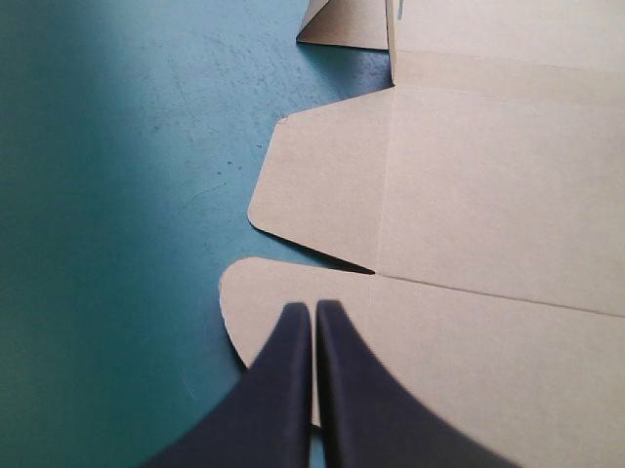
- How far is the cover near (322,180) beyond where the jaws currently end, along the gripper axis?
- 25.7 centimeters.
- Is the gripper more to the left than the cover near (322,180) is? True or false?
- True.
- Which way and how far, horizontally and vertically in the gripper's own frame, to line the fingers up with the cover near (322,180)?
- Right by 1.2 centimeters, down by 3.9 centimeters.
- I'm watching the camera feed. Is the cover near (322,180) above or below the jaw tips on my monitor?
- Above.
